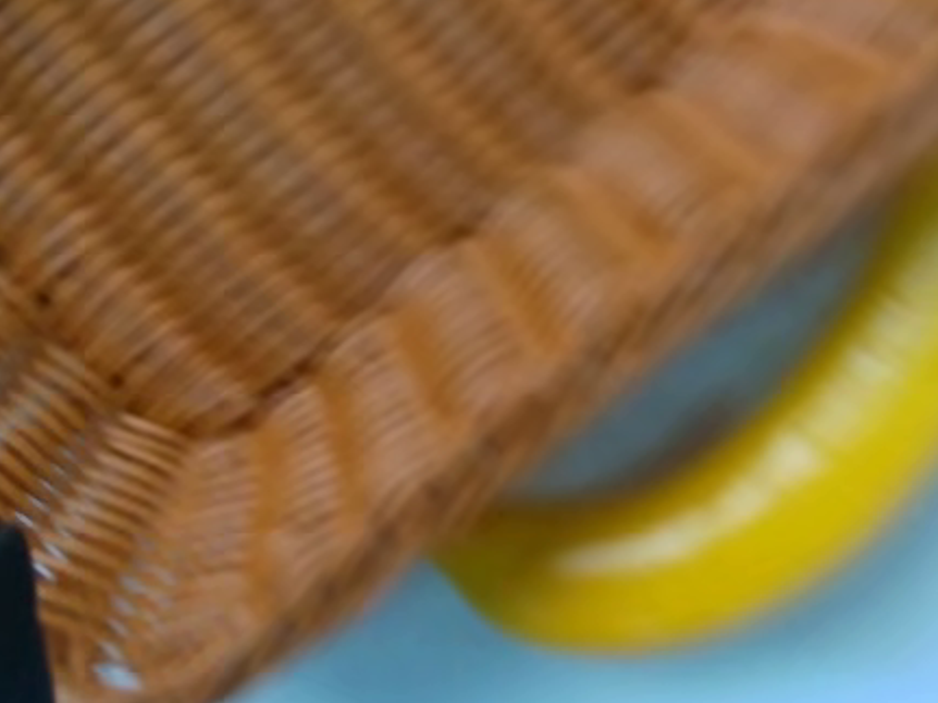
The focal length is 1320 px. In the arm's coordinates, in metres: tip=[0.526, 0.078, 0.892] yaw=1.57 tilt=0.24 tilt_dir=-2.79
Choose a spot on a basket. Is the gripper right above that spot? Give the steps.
Basket: at (525, 264)
Where the gripper would land: (552, 333)
Gap right in the picture: about -0.006 m
Gap up in the picture: about 0.001 m
Picture right, in the arm's axes = (cos(yaw), sin(yaw)) = (cos(1.57), sin(1.57)) = (0.001, 1.000)
Picture up, in the arm's axes = (-sin(yaw), cos(yaw)) = (-1.000, 0.001)
Move = gap right * picture right + gap up * picture up = -0.006 * (0.001, 1.000) + 0.001 * (-1.000, 0.001) = (-0.001, -0.006) m
New position = tip + move = (0.526, 0.078) + (-0.001, -0.006) = (0.525, 0.072) m
Length of the move = sqrt((-0.001)^2 + (-0.006)^2) = 0.006 m
Lined up (within 0.02 m)? 0.006 < 0.02, so yes
